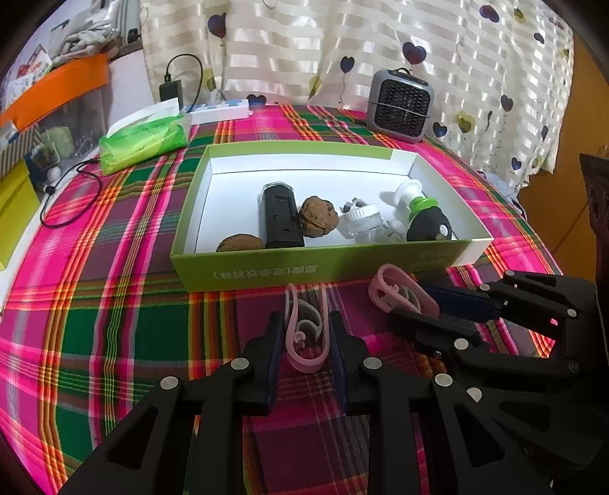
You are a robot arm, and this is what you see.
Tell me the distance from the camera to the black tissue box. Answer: Not in view.
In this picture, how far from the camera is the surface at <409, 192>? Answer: 0.194 m.
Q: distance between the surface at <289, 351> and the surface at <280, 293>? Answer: 0.048 m.
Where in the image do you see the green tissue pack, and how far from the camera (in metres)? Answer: <145, 139>, 0.230 m
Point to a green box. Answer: <305, 267>
